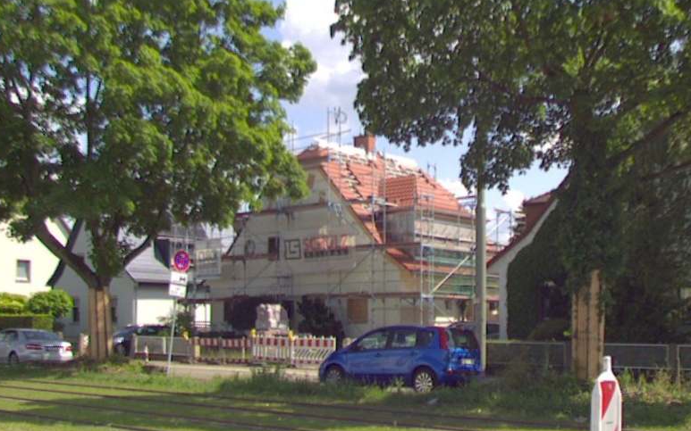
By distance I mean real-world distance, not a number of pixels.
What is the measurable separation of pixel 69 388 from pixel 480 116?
12118mm

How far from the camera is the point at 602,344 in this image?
16246 millimetres

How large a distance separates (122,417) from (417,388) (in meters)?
6.38

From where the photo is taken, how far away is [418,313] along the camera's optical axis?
37.8 m

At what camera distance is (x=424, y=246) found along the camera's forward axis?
3878 centimetres

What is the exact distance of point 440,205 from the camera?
135 ft

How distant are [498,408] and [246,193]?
20.5 meters

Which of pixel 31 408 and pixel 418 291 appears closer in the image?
pixel 31 408

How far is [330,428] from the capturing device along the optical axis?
13056 millimetres

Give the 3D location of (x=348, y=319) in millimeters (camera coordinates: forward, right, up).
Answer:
(38962, 132, -4427)

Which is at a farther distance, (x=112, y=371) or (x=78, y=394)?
(x=112, y=371)

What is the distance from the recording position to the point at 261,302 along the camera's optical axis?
40.4m

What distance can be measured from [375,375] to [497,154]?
20.1 ft

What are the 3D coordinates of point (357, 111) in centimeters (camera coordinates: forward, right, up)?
(1932, 27, 213)

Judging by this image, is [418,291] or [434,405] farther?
[418,291]

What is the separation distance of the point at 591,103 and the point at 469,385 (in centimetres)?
577

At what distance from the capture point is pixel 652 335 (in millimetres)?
24117

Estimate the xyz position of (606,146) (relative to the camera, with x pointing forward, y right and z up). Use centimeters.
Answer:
(1630, 479, 121)

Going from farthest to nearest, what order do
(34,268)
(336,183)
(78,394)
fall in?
(34,268) > (336,183) > (78,394)

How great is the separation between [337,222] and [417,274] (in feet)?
16.5

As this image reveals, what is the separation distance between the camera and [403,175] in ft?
152

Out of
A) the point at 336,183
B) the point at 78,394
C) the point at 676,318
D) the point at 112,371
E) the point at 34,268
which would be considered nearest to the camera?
the point at 78,394

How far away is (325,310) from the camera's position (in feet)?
127
